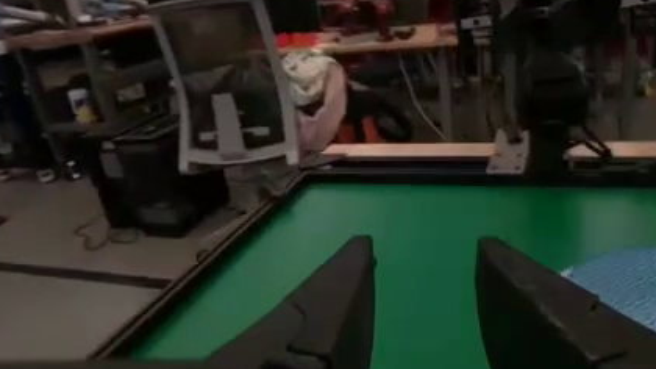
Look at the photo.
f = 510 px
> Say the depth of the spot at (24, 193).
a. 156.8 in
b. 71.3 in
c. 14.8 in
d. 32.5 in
a
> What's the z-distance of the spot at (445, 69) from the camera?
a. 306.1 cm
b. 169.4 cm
a
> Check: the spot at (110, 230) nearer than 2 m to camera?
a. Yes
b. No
b
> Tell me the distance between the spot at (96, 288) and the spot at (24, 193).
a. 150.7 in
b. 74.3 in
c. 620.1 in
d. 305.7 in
b
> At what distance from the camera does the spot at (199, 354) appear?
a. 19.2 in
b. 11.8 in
a
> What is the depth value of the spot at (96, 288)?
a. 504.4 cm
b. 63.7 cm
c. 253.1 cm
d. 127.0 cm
c
